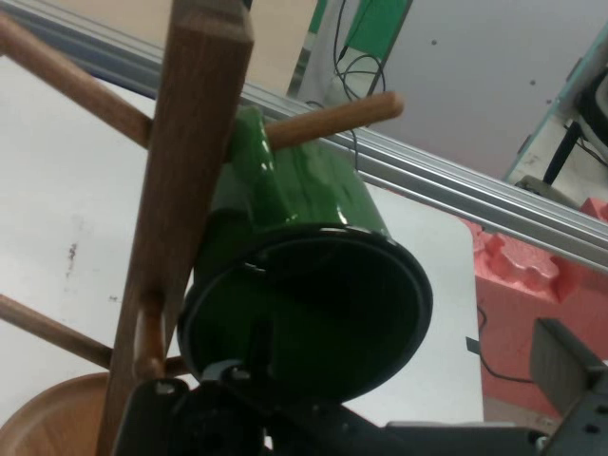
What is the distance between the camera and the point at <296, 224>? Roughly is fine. 0.19 meters
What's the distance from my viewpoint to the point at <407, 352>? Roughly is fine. 0.23 meters
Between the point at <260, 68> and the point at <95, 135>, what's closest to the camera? The point at <95, 135>
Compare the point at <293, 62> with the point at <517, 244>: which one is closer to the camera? The point at <293, 62>
